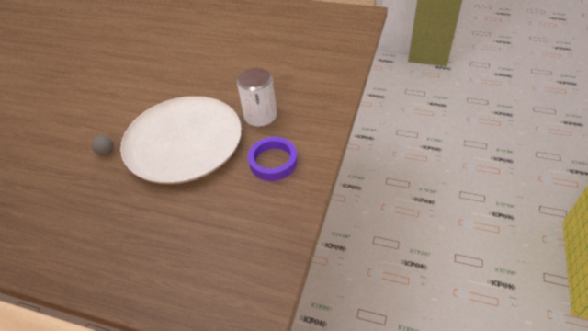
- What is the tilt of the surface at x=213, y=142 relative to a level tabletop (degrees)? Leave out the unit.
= 0
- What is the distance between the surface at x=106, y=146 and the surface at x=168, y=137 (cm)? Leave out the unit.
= 12.8
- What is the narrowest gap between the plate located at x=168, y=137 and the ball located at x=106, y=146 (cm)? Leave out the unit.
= 2.2
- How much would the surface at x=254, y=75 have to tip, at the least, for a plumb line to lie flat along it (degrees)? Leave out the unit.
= 90
